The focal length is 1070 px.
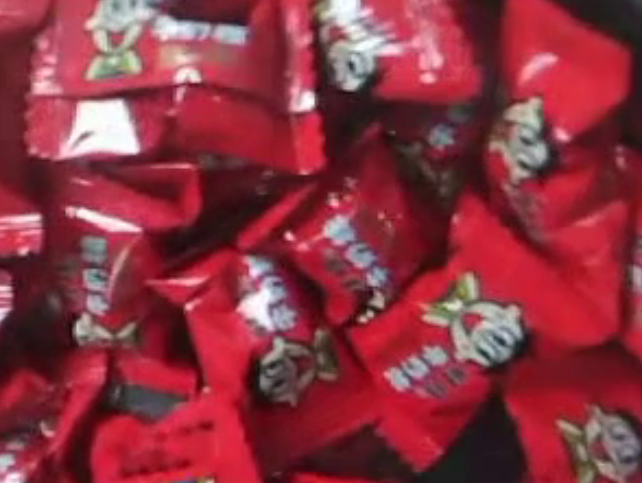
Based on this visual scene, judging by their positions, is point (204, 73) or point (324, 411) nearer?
point (204, 73)

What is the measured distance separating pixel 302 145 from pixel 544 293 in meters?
0.04

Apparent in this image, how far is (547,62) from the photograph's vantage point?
0.494 ft

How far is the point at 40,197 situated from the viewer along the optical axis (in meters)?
0.17

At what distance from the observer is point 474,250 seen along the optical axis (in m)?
0.17

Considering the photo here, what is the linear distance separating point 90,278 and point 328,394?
0.04m

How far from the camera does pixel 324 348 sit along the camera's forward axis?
0.18m

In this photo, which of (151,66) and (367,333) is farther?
(367,333)

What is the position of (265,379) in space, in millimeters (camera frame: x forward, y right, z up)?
(173, -9, -22)

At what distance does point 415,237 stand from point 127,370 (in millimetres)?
57

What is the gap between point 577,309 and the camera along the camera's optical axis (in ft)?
0.53

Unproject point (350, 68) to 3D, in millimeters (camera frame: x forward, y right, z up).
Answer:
(156, 4, 25)

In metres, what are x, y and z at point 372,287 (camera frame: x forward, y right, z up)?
(0.171, 0.008, -0.007)

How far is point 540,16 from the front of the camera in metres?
0.15

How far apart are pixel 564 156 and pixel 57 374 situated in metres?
0.10

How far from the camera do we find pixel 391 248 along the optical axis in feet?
0.55

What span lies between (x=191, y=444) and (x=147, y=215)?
0.124ft

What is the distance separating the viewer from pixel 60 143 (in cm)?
16.3

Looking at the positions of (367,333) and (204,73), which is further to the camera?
(367,333)

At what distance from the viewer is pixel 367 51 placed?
0.15m
